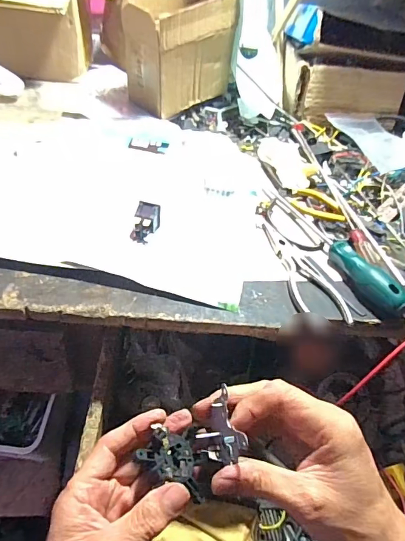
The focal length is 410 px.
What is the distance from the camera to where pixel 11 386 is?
1.635 ft

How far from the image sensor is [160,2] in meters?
0.586

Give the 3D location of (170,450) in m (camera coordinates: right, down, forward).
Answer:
(-0.024, 0.130, 0.294)

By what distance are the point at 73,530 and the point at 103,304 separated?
179 millimetres

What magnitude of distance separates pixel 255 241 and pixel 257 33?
54.3 centimetres

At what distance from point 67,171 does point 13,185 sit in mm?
69

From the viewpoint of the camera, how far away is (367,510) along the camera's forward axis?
0.859 ft

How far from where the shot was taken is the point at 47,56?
0.657 metres

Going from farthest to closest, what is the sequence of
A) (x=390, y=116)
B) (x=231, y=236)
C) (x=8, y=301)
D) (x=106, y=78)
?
(x=106, y=78), (x=390, y=116), (x=231, y=236), (x=8, y=301)

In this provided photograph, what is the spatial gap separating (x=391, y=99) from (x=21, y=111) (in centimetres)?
54.8

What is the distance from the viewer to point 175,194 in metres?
0.501

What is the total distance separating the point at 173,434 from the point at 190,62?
0.516 metres

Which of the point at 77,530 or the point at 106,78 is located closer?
the point at 77,530

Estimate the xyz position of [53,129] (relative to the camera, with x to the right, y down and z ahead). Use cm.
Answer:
(-22.0, -20.7, 58.1)

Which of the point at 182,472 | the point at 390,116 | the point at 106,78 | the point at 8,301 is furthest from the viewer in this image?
the point at 106,78

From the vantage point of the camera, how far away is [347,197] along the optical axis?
54.0cm

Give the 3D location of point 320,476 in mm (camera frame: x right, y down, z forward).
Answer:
(74, 130, 266)

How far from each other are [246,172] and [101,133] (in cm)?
21.6

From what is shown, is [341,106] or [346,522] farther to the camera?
[341,106]

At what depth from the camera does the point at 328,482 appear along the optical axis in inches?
10.38

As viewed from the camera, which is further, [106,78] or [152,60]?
[106,78]

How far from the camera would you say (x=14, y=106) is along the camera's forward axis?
24.13 inches

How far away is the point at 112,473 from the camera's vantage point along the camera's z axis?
29.4 cm
